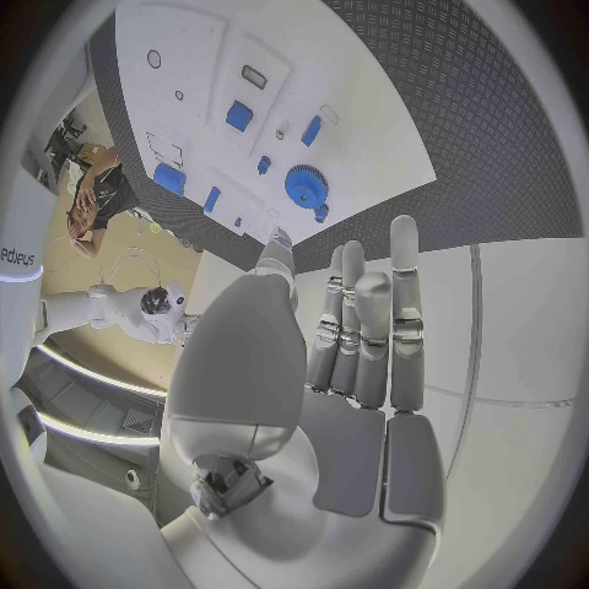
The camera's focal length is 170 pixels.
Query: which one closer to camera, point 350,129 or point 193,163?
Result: Point 350,129
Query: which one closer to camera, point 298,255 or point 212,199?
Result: Point 212,199
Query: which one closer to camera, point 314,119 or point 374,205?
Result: Point 314,119
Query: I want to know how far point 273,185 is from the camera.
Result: 23.1 centimeters
